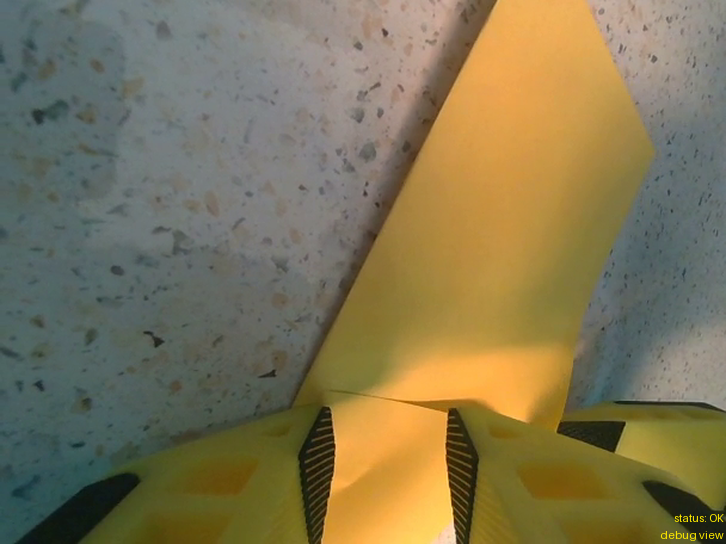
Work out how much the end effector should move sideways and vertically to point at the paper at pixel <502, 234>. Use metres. 0.027 to the right, 0.026 up
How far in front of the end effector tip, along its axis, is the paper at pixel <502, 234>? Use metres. 0.037
